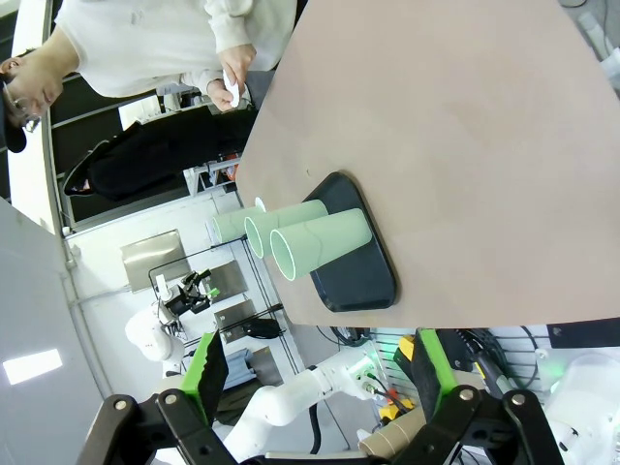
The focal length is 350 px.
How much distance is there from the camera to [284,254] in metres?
0.60

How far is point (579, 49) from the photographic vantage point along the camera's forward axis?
0.681 ft

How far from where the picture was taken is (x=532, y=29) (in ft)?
0.79

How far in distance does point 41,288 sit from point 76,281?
1.04 m

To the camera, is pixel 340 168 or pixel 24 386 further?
pixel 24 386

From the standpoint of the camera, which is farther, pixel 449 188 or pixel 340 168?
pixel 340 168

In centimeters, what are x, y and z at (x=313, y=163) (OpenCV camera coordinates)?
(0.5, -16.0, 70.8)

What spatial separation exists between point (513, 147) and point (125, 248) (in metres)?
4.45

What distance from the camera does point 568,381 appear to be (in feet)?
1.35

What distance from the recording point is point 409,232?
20.27 inches

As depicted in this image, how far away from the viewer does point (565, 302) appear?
0.31 metres

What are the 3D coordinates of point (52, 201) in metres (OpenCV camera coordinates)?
(-3.190, -0.489, 3.508)

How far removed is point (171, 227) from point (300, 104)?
13.040ft

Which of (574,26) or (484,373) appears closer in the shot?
(574,26)

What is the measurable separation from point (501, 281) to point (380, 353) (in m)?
0.70

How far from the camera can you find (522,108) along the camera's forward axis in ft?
0.94

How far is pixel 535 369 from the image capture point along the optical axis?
1.694 ft

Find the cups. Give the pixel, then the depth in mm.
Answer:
(319,241), 545 mm
